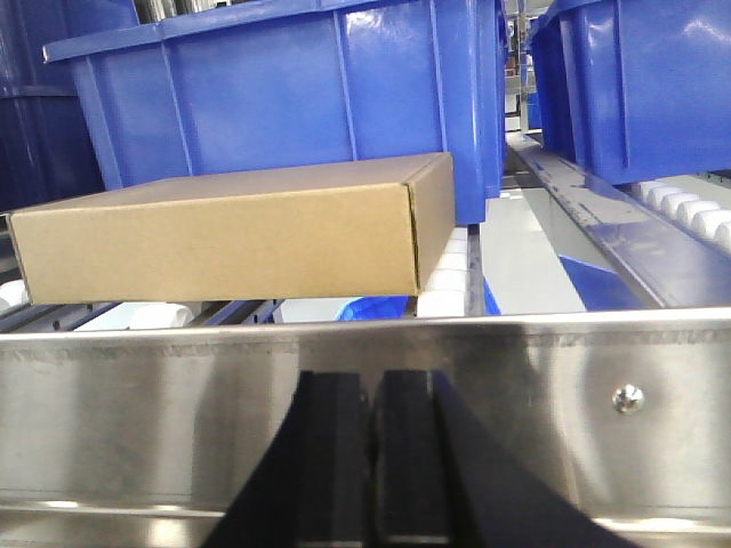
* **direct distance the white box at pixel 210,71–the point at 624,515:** not found
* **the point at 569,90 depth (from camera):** 543 millimeters
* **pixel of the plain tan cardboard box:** 230,234
